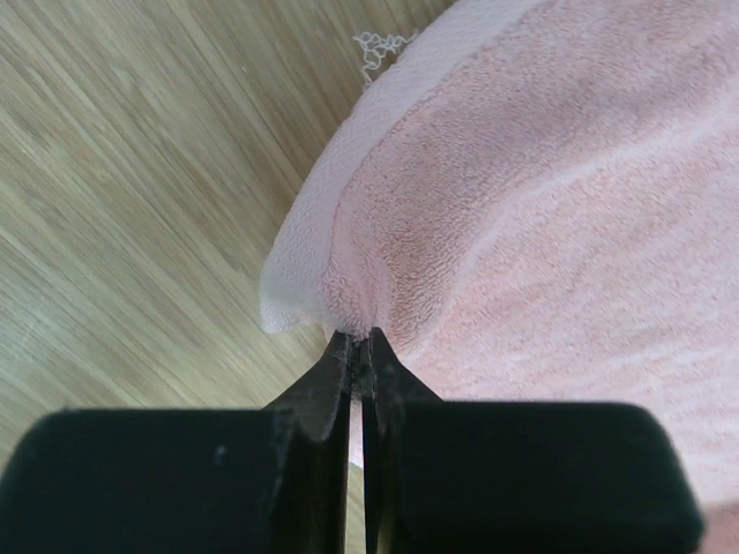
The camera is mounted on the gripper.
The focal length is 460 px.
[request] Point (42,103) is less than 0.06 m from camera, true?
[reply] no
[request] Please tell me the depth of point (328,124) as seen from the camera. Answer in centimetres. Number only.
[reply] 14.3
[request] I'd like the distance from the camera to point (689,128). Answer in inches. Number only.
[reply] 5.8
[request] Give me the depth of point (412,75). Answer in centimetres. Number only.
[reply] 13.6
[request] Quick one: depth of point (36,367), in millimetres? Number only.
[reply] 180
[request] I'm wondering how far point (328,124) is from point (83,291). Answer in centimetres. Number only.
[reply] 10.8
